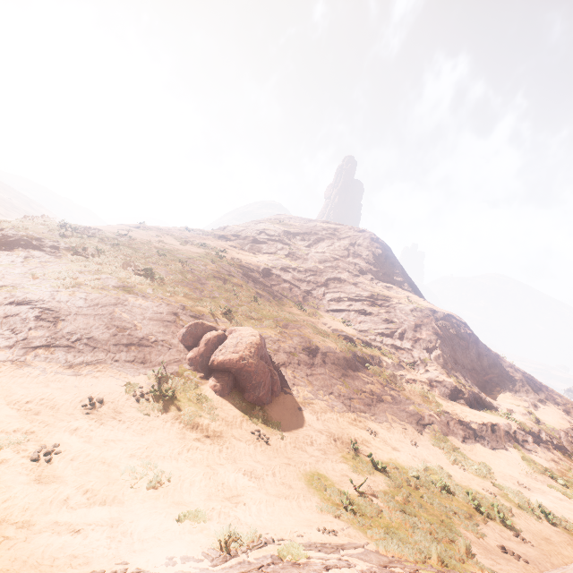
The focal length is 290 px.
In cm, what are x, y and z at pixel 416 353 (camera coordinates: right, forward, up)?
(1216, 2673, -622)

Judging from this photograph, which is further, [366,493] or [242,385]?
[242,385]

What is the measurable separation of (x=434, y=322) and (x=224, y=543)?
3158 centimetres

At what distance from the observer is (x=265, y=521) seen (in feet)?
23.4

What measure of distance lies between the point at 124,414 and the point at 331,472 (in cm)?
777

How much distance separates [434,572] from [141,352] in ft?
40.3

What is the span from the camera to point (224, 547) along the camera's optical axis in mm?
5574

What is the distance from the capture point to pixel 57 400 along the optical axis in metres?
9.54

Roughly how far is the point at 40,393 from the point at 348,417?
44.3 ft

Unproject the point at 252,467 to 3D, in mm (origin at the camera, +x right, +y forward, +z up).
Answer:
(-1142, 9492, -6007)

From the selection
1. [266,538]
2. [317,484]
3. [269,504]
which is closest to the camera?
[266,538]

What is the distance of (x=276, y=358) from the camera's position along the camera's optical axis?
55.7 ft

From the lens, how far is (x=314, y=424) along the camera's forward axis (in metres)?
13.6

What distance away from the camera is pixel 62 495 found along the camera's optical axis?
20.9 feet

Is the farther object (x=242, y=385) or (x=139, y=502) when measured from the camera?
(x=242, y=385)

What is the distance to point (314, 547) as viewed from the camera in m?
6.13

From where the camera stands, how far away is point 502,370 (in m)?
33.6

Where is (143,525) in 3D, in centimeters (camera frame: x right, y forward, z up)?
(-302, 605, -506)

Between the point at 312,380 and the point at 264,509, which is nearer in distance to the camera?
the point at 264,509

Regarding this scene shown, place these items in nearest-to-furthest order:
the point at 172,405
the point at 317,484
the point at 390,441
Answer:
the point at 317,484, the point at 172,405, the point at 390,441

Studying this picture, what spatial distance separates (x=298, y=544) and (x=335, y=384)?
39.4 ft

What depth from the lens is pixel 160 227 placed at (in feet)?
110

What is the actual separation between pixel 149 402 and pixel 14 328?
6410 mm
